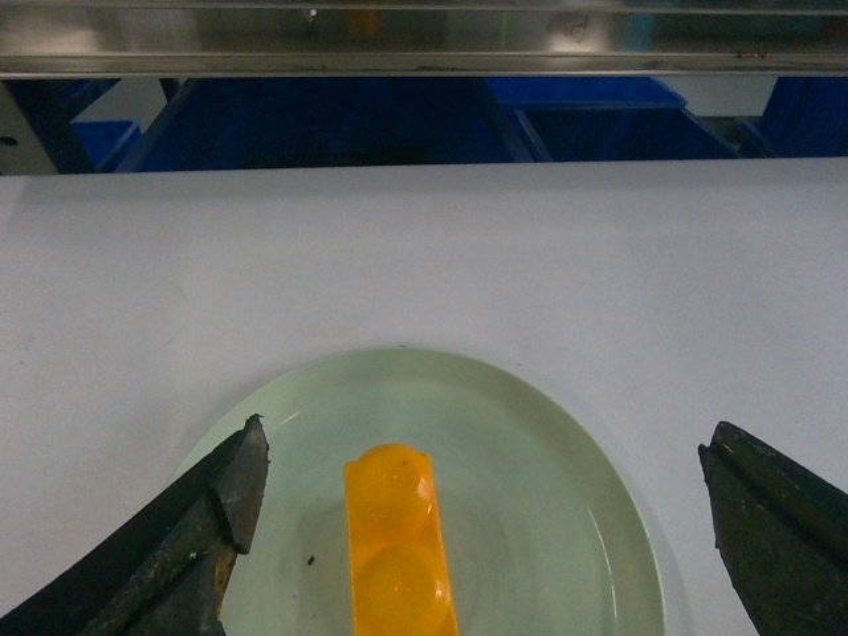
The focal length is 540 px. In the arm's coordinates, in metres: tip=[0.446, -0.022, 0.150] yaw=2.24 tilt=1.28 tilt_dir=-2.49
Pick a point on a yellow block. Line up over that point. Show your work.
Yellow block: pixel (398, 543)
Going straight down, the gripper lands at: (460, 583)
Gap right in the picture ≈ -0.018 m
Gap up in the picture ≈ 0.009 m
Picture right, in the arm's axes = (cos(yaw), sin(yaw)) = (cos(2.24), sin(2.24)) = (-0.620, 0.784)
Picture up, in the arm's axes = (-sin(yaw), cos(yaw)) = (-0.784, -0.620)
Move = gap right × picture right + gap up × picture up = -0.018 × (-0.620, 0.784) + 0.009 × (-0.784, -0.620) = (0.004, -0.020) m
New position = tip + move = (0.446, -0.022) + (0.004, -0.020) = (0.450, -0.042) m
Distance to move = √(0.004² + (-0.020)²) = 0.02040 m
Lined up before moving (within 0.02 m)? 0.02040 ≥ 0.02, so no
